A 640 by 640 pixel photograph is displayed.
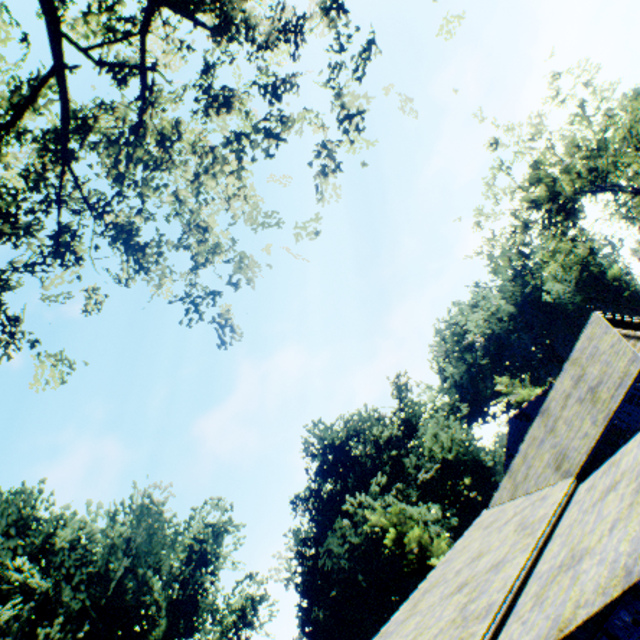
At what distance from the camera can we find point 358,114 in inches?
250

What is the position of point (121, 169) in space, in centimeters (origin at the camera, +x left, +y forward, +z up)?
(538, 1202, 409)

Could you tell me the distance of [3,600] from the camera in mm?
29073

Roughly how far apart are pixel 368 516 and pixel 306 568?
1842 centimetres

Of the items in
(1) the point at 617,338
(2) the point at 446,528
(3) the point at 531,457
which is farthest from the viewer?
(2) the point at 446,528

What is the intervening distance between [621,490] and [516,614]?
3.30 meters

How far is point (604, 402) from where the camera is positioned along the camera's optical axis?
1534 cm

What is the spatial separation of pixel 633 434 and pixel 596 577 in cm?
866

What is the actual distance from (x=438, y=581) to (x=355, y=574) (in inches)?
1124

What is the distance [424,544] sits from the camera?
38.8 meters

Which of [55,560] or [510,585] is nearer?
[510,585]

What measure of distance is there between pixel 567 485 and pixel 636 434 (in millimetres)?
2595

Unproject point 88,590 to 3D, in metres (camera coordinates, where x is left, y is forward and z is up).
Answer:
(15.82, 31.70, -18.29)

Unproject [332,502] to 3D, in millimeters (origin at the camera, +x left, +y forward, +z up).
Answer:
(-1220, 53406, -20409)

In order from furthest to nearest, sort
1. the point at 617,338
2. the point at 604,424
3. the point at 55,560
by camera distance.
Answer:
the point at 55,560 → the point at 617,338 → the point at 604,424

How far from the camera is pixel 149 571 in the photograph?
34.3m

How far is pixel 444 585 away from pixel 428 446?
3530 centimetres

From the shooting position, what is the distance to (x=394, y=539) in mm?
38918

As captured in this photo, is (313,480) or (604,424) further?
(313,480)

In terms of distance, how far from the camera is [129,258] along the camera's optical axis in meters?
12.0

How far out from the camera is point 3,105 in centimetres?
890

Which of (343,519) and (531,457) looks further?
(343,519)

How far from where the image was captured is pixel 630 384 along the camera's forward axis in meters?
14.2
